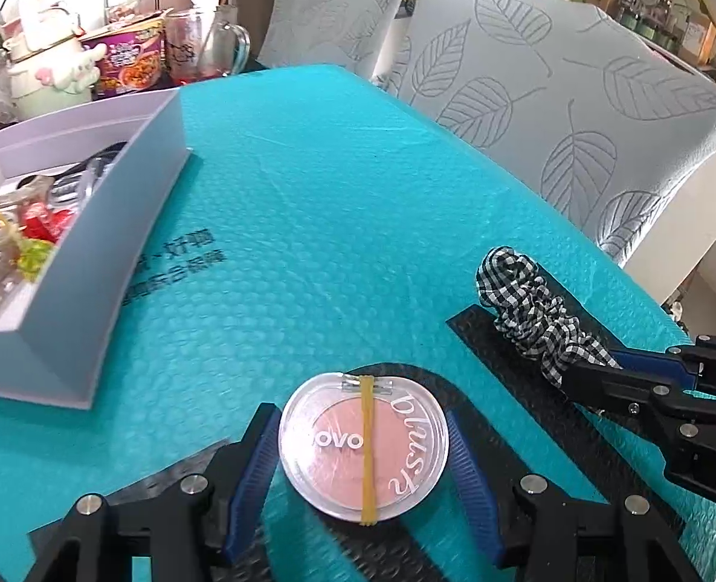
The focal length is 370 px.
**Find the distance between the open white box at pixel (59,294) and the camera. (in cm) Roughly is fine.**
about 11 centimetres

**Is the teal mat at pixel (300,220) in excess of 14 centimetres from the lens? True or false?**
true

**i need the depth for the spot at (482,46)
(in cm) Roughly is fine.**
about 38 centimetres

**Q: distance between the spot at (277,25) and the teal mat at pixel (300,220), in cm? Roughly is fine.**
about 83 centimetres

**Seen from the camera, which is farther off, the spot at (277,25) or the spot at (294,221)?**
the spot at (277,25)

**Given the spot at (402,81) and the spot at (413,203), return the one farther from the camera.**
the spot at (402,81)

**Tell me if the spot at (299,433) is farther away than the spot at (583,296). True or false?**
false

